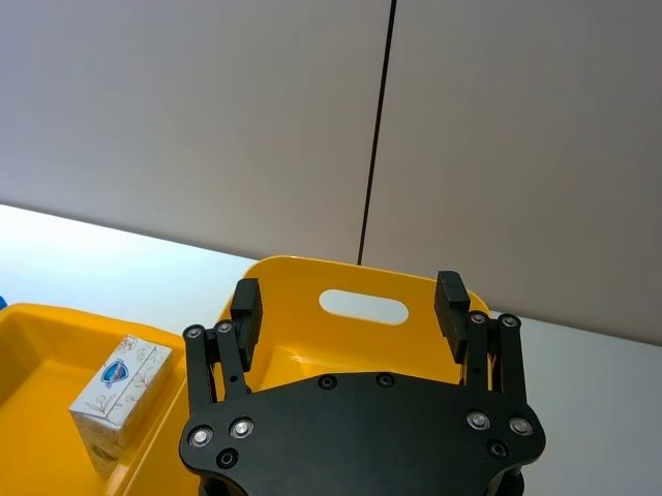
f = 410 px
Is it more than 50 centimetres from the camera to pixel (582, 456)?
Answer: No
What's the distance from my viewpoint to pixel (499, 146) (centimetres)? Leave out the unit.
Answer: 34.9
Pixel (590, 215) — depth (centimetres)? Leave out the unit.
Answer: 35.9
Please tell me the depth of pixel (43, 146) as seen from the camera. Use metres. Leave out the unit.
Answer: 0.498
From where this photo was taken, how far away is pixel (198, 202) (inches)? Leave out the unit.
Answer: 19.3
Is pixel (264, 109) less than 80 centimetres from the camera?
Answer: Yes
